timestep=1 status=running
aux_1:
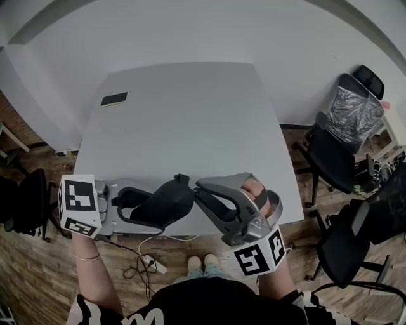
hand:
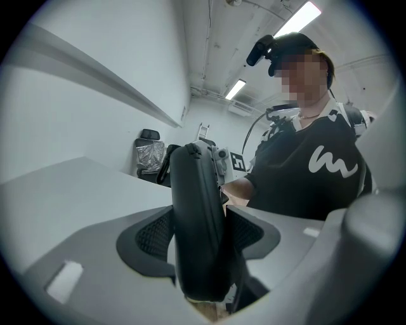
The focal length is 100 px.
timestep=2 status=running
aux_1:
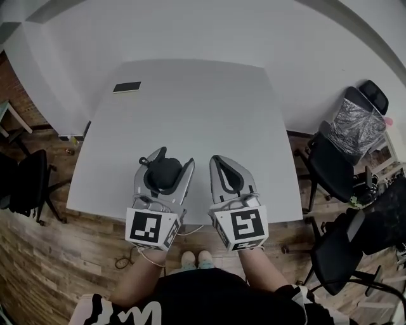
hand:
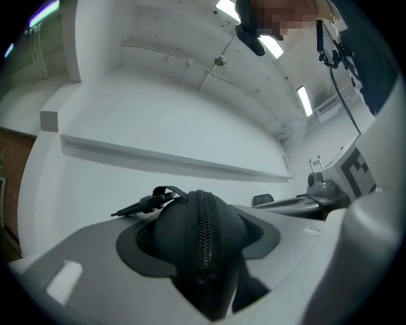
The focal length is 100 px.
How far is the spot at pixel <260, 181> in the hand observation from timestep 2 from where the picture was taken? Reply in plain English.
Maybe 157.0 centimeters.
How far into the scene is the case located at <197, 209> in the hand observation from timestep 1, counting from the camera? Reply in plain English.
The case located at <197, 209> in the hand observation from timestep 1 sits about 9.4 centimeters away.
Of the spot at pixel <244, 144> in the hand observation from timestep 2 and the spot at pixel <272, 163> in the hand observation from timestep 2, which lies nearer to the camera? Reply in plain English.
It looks like the spot at pixel <244, 144> in the hand observation from timestep 2 is nearer.
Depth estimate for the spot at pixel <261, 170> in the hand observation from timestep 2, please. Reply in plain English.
I'd estimate 150.4 centimeters.
